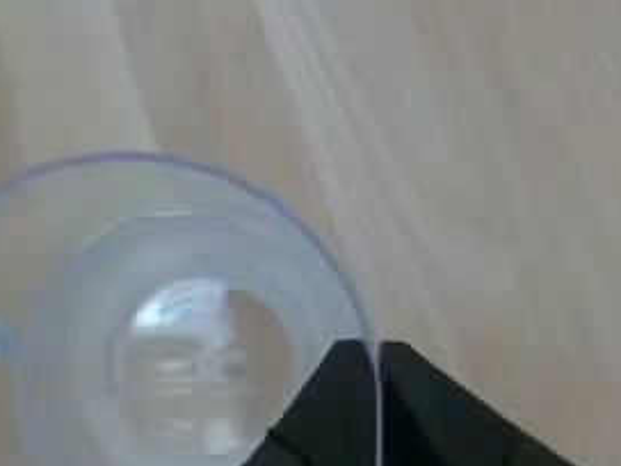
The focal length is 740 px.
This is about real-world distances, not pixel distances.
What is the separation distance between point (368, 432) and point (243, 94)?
18.1 cm

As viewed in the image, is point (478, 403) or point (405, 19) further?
point (405, 19)

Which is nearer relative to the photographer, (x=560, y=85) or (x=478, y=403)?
(x=478, y=403)

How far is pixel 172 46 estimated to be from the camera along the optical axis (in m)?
0.250

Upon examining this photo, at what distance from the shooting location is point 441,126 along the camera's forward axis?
0.737 ft

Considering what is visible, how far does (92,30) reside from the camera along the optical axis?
0.848 ft

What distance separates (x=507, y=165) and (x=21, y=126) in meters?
0.166

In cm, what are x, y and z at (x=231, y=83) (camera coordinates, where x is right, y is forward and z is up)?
(-2.6, 24.3, 4.9)

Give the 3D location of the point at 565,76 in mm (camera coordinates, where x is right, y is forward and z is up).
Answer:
(75, 218, 46)

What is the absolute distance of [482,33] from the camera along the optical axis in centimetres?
22.6

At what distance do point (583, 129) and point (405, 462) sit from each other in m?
0.159

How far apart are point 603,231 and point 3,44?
213 millimetres

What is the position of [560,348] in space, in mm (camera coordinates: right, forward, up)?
(70, 207, -32)

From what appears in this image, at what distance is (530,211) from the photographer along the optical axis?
0.214m

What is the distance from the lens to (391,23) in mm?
233

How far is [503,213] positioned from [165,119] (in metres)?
0.113

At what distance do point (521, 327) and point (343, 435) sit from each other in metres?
0.148

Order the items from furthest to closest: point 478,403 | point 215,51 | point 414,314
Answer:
point 215,51, point 414,314, point 478,403

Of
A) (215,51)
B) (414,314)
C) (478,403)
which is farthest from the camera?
(215,51)

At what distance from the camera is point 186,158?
24.3 cm

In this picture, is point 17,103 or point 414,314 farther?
point 17,103

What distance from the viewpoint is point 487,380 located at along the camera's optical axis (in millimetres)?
210

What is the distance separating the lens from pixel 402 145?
0.226 metres
